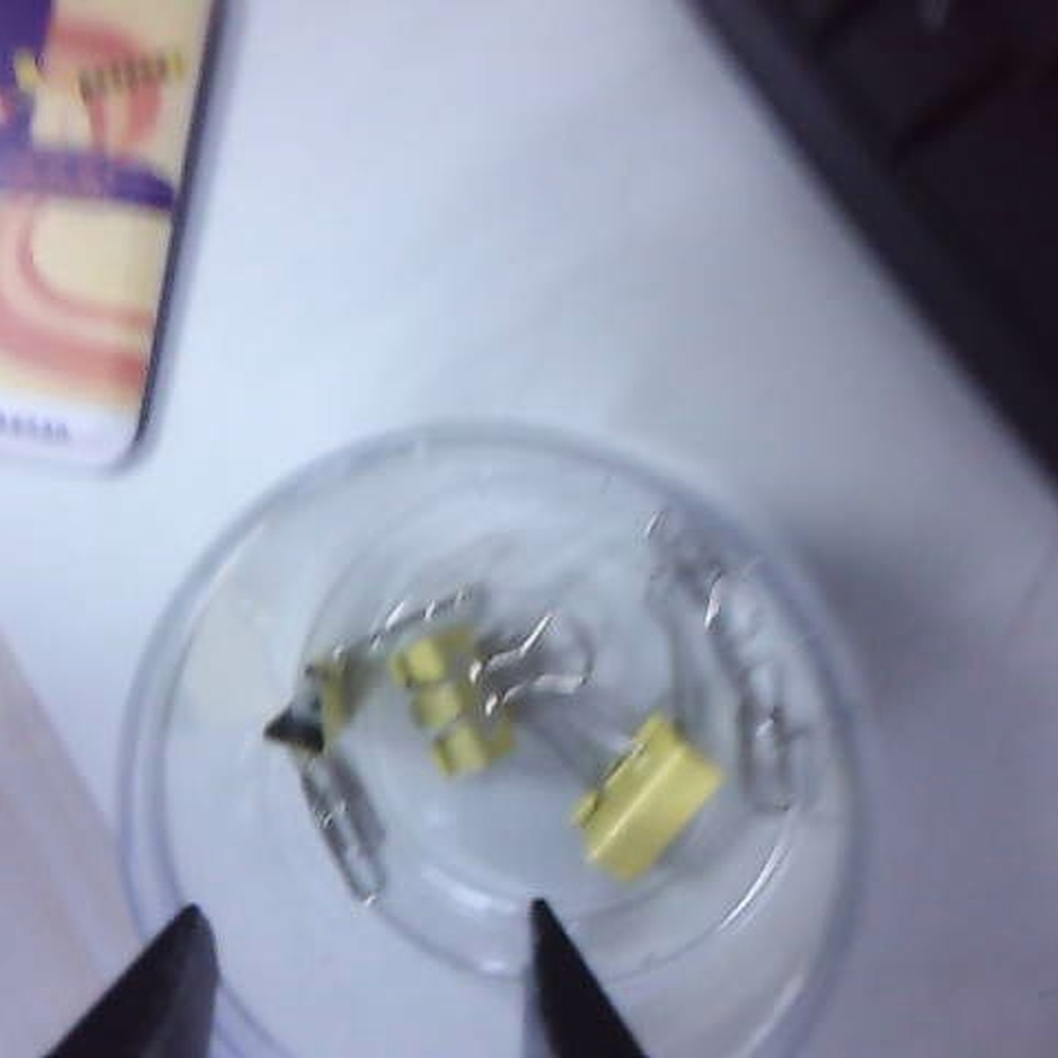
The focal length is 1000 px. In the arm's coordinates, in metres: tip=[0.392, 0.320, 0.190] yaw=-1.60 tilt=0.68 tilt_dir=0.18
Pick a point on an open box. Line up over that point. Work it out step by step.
Open box: at (219, 600)
Spot straight below the gripper: (509, 776)
Offset right in the image ≈ -0.062 m
Offset up in the image ≈ 0.032 m
Image right, in the arm's axes = (cos(yaw), sin(yaw)) = (cos(-1.60), sin(-1.60)) = (-0.029, -1.000)
Image up, in the arm's axes = (-sin(yaw), cos(yaw)) = (1.000, -0.029)
Move = offset right × image right + offset up × image up = -0.062 × (-0.029, -1.000) + 0.032 × (1.000, -0.029) = (0.034, 0.061) m
New position = tip + move = (0.392, 0.320) + (0.034, 0.061) = (0.426, 0.381) m
Distance to move = √(0.034² + 0.061²) = 0.070 m
Lined up to begin with (within 0.02 m)? 0.070 ≥ 0.02, so no
